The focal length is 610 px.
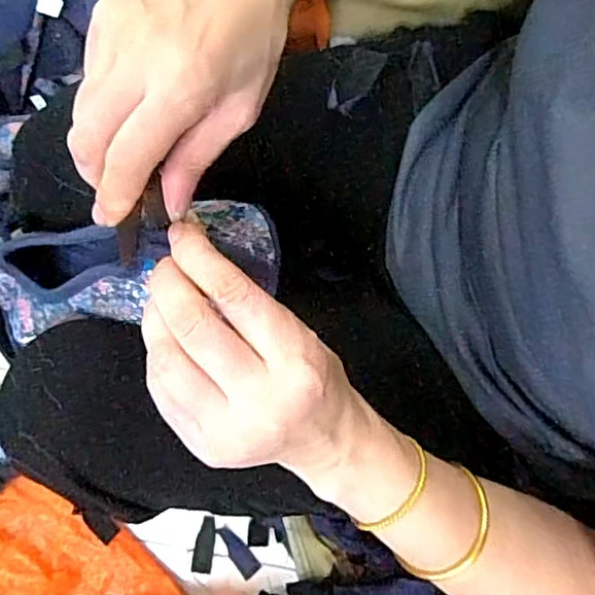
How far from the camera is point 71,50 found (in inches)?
30.20

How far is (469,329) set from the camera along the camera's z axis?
387 mm

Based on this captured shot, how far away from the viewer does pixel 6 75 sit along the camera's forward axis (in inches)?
29.57

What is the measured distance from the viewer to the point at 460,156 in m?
0.396

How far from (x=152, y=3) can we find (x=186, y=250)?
10.2cm

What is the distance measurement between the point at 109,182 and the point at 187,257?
45 mm

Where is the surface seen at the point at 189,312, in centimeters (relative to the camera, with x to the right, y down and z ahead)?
(-4.2, 0.4, 23.1)

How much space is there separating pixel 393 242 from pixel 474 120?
0.327 ft

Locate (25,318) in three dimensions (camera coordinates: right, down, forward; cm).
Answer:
(-19.2, 1.2, 41.3)

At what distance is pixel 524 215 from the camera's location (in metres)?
0.315

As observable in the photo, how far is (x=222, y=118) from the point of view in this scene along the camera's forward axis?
260mm

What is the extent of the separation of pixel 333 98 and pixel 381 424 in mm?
225

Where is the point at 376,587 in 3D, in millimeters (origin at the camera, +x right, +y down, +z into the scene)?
(52, 197, 451)

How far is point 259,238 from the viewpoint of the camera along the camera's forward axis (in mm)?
300

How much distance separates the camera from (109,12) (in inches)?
9.30

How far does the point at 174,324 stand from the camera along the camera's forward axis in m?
0.232
